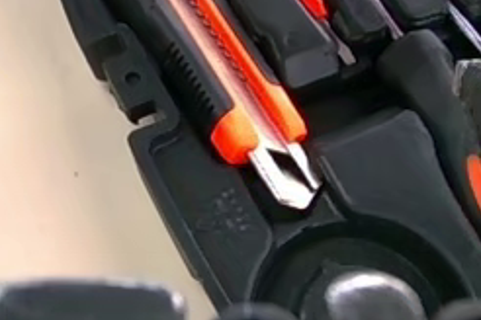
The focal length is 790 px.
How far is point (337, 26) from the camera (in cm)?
25.2
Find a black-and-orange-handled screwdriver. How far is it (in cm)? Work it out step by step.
Location: (147, 2)
Edge pixels: (159, 64), (206, 33)
Size in pixels = sqrt((206 - 159)^2 + (64 - 33)^2) = 56 px
Actual size: about 1.8 cm
Depth = focal length * actual size / size in pixels = 790 * 1.8 / 56 = 25.4 cm
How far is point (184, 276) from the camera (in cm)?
20.9
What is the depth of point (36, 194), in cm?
22.4
